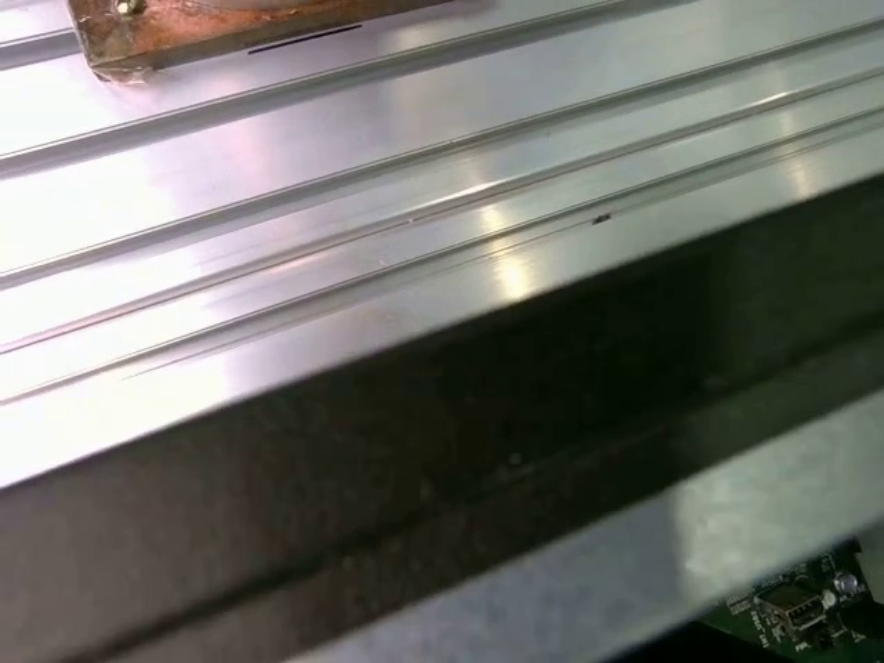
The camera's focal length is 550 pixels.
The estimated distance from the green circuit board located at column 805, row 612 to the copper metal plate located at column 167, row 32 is 287 millimeters.
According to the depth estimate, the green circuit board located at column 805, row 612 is 172 millimeters from the camera.
